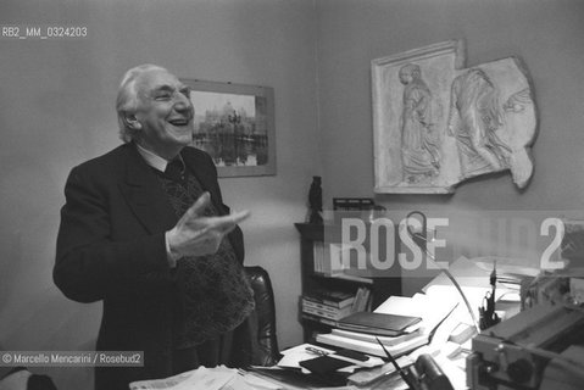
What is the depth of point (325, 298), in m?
2.99
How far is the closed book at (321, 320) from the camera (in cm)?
307.0
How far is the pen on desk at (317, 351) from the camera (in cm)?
147.0
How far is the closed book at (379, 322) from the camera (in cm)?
147.1
